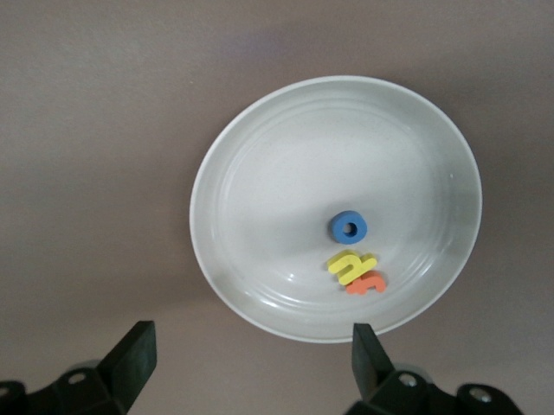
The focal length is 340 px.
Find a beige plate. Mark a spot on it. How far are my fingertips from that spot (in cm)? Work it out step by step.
Where the fingertips would meet: pixel (257, 330), depth ≈ 16.4 cm
Beige plate: pixel (260, 173), depth ≈ 23.4 cm
Ahead = object depth − fingertip depth = 23.4 − 16.4 = 7.0 cm
Right of the fingertips ≈ -0.2 cm
Down from the fingertips ≈ -8.5 cm
Total distance = √(ahead² + right² + down²) = √(7.0² + (-0.2)² + (-8.5)²) = 11.0 cm
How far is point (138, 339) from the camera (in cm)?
13.1
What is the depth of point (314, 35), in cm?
20.8
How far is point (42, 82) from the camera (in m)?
0.220
